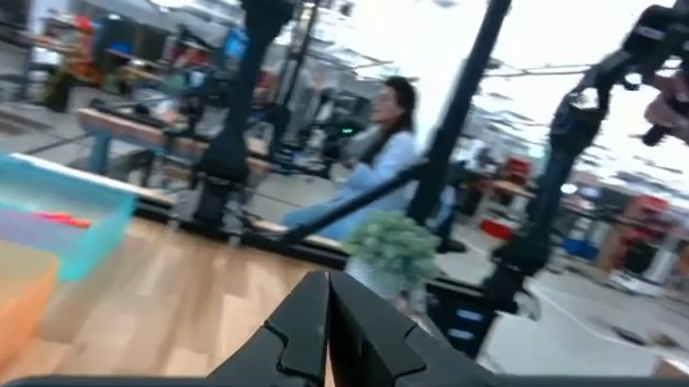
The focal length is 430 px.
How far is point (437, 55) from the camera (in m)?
4.62
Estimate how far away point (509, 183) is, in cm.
486.1
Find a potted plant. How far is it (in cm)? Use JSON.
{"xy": [390, 246], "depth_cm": 65.9}
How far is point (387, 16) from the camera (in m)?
4.56
